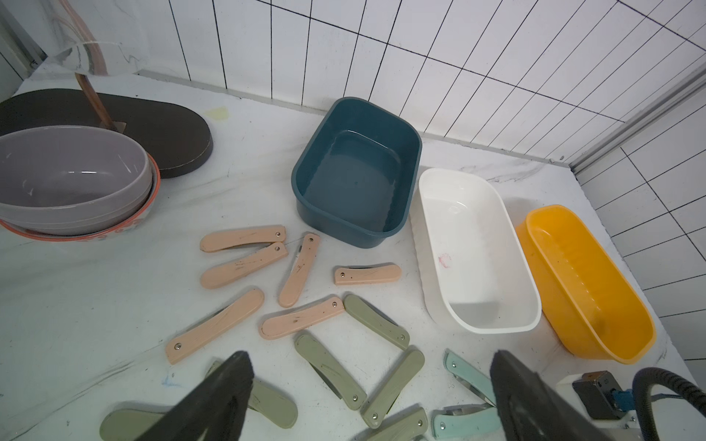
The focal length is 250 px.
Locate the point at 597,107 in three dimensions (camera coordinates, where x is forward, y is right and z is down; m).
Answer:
(0.574, 0.537, -0.250)

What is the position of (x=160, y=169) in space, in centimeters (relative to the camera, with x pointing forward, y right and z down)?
(30.9, -25.6, -6.2)

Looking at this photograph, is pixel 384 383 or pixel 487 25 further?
pixel 487 25

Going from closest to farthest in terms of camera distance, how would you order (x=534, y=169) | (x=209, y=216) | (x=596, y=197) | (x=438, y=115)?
1. (x=209, y=216)
2. (x=438, y=115)
3. (x=534, y=169)
4. (x=596, y=197)

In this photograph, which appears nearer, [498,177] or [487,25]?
[487,25]

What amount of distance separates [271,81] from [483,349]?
0.55 m

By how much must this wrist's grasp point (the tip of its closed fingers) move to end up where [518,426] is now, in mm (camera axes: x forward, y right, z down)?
(-18, 48, 10)

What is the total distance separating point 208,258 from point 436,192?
371mm

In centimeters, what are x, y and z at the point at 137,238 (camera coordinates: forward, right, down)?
(28.5, -26.2, 1.8)

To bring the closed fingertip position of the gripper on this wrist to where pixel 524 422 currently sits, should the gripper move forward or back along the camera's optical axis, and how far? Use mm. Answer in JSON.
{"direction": "back", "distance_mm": 21}

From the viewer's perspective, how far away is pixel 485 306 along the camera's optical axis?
1.291 ft

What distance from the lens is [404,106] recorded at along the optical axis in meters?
0.53

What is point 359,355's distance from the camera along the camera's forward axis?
30.2 cm

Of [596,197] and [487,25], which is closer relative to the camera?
[487,25]

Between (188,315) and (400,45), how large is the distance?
0.49 metres

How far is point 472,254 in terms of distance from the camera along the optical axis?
0.43 m

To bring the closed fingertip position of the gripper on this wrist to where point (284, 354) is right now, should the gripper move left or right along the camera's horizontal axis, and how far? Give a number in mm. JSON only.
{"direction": "left", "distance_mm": 91}

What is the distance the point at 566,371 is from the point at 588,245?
224 millimetres

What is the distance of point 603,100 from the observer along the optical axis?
561 mm

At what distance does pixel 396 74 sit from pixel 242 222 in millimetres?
373

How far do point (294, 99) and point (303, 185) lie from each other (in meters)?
0.22

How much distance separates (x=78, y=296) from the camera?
24.6cm

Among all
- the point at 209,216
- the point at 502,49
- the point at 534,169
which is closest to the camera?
the point at 209,216

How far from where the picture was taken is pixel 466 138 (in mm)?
614

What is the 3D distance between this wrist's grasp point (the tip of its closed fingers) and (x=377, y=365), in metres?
0.24

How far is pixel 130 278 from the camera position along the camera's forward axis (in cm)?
26.6

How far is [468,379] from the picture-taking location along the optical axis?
0.33 m
